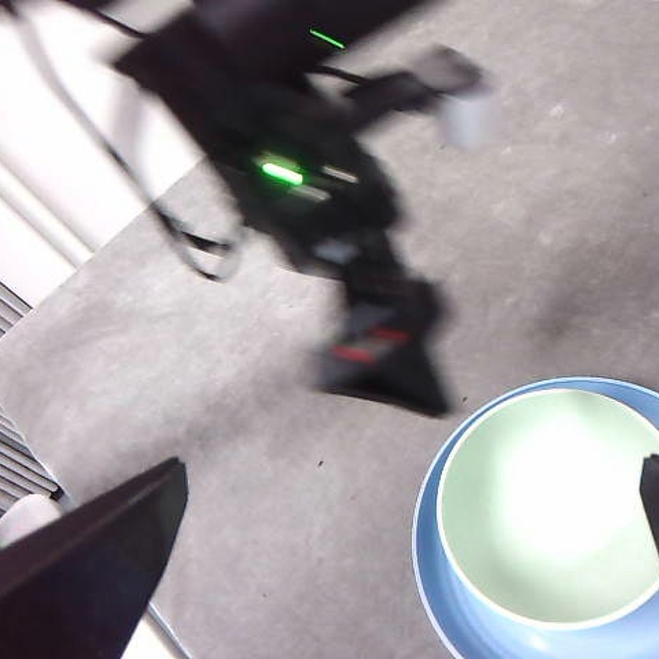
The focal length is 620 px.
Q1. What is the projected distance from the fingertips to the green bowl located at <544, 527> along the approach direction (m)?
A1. About 0.203 meters

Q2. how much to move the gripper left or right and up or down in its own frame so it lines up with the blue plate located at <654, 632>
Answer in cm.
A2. 13.0 centimeters to the right, 20.4 centimeters down

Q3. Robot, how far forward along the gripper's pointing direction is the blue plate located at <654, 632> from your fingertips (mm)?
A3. About 150 millimeters

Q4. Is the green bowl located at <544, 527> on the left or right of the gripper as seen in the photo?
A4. Right

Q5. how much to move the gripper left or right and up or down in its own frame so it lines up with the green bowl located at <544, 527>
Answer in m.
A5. 0.079 meters to the right, 0.178 meters down

